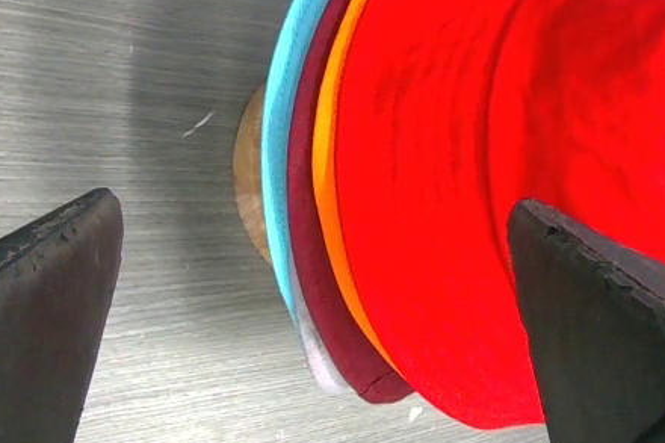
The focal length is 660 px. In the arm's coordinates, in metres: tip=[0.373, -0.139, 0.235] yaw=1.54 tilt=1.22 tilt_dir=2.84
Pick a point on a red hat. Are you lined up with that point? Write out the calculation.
Red hat: at (640, 88)
Going straight down, the gripper lands at: (60, 258)
Error right in the picture ≈ 0.104 m
Error up in the picture ≈ 0.042 m
Picture right, in the arm's axes = (cos(yaw), sin(yaw)) = (cos(1.54), sin(1.54)) = (0.031, 1.000)
Picture up, in the arm's axes = (-sin(yaw), cos(yaw)) = (-1.000, 0.031)
Move = error right × picture right + error up × picture up = 0.104 × (0.031, 1.000) + 0.042 × (-1.000, 0.031) = (-0.039, 0.105) m
Target = tip + move = (0.373, -0.139) + (-0.039, 0.105) = (0.334, -0.034) m
Length of the move = √((-0.039)² + 0.105²) = 0.112 m
Lined up (within 0.02 m)? 0.112 ≥ 0.02, so no
